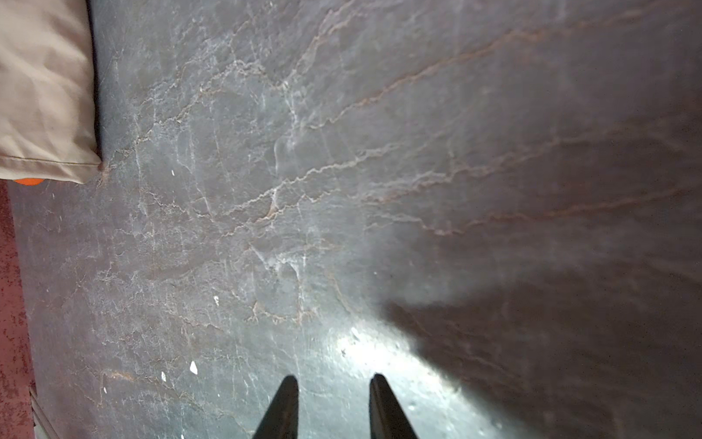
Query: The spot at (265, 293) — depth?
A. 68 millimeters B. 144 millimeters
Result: B.
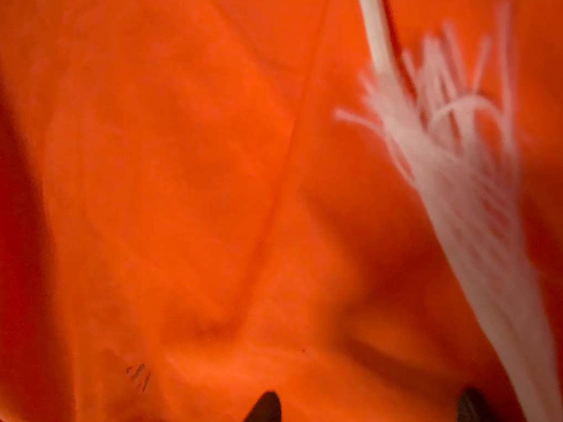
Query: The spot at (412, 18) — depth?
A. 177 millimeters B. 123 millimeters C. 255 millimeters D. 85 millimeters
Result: D.
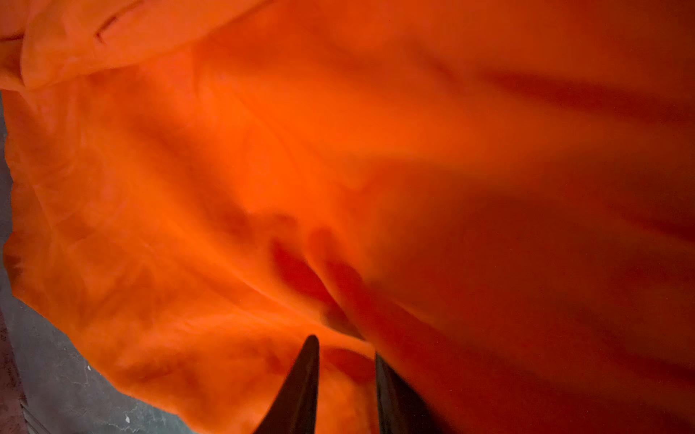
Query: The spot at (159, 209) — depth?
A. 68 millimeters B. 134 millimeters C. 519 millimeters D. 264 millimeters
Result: B.
